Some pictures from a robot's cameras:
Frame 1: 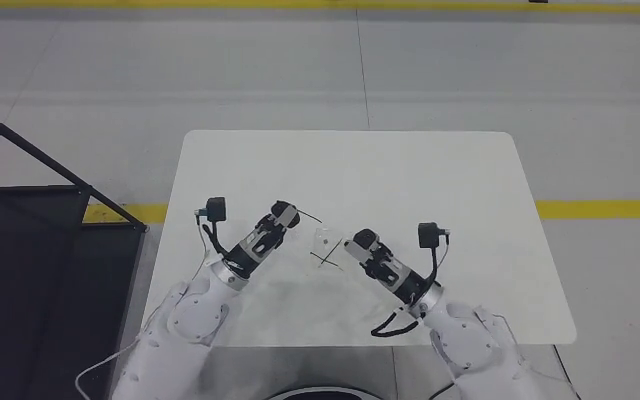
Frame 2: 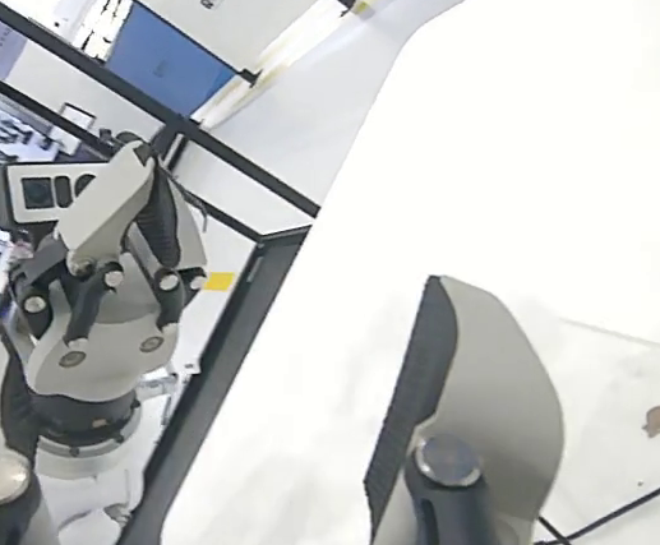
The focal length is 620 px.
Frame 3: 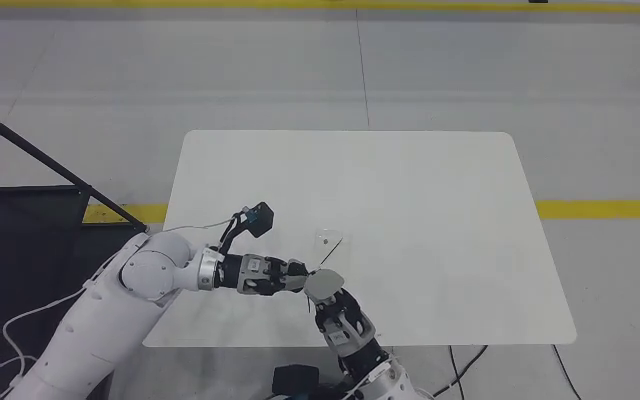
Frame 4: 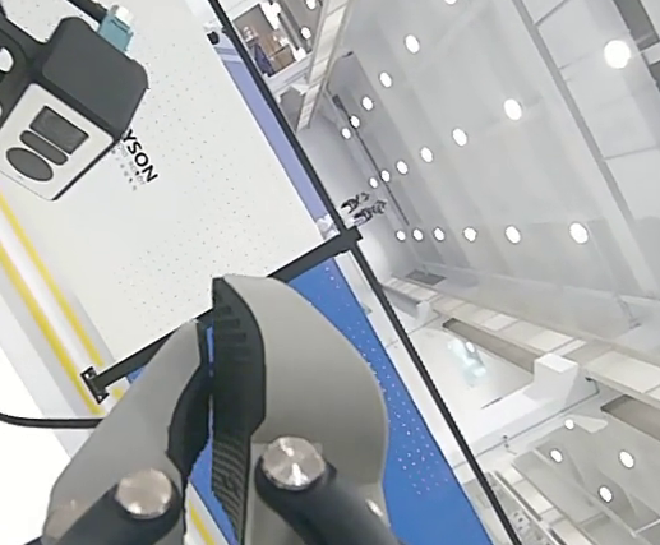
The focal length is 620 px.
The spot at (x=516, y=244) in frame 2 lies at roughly 39 centimetres from the camera.
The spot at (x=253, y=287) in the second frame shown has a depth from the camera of 117 centimetres.
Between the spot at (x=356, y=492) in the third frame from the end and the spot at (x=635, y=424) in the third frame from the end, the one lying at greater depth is the spot at (x=356, y=492) in the third frame from the end.
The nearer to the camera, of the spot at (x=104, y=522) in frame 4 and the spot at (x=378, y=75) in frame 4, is the spot at (x=104, y=522) in frame 4.
